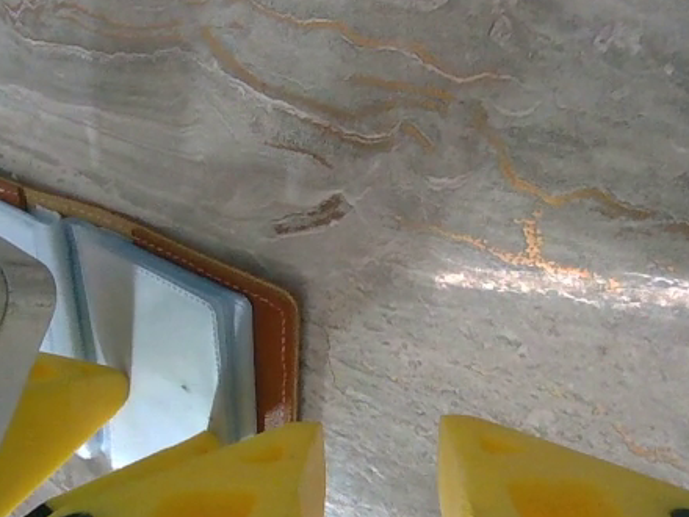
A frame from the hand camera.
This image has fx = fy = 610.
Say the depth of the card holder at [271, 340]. approximately 165 millimetres
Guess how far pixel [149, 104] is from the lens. approximately 157 millimetres
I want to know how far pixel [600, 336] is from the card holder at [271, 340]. approximately 83 millimetres
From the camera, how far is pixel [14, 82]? approximately 180 millimetres
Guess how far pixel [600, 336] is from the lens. approximately 123 millimetres
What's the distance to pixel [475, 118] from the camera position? approximately 116 millimetres
